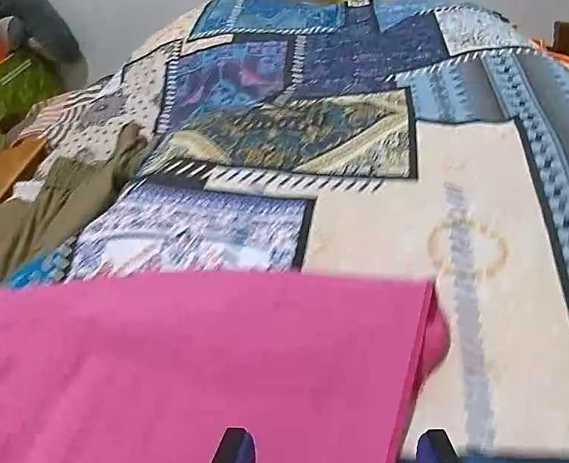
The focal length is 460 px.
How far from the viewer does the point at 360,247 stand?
0.985 ft

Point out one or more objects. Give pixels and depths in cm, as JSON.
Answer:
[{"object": "olive pants", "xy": [31, 217], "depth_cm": 53.7}, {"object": "bedspread", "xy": [496, 254], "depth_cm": 27.6}, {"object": "pink pants", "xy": [136, 419], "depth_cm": 19.1}]

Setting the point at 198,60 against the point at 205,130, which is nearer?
the point at 205,130

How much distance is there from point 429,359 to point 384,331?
27 millimetres

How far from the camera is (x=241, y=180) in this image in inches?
14.17

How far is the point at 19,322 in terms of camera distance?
0.821 feet

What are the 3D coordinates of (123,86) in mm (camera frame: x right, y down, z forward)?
(-272, -254, 728)

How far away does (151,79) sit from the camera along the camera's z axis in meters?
0.706

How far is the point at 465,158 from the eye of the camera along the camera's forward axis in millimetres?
355

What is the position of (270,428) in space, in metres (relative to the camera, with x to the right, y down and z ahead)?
(-0.007, 0.083, 0.184)

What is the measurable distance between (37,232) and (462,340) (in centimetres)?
50.8

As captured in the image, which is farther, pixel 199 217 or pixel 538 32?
pixel 538 32

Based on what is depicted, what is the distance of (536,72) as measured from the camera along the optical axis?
41.0 cm

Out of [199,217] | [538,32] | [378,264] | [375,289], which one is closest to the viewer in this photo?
[375,289]

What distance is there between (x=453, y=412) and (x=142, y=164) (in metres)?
0.363

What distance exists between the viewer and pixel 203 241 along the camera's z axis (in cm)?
30.3

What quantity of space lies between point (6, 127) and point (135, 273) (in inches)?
46.82

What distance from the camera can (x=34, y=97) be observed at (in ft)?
5.040
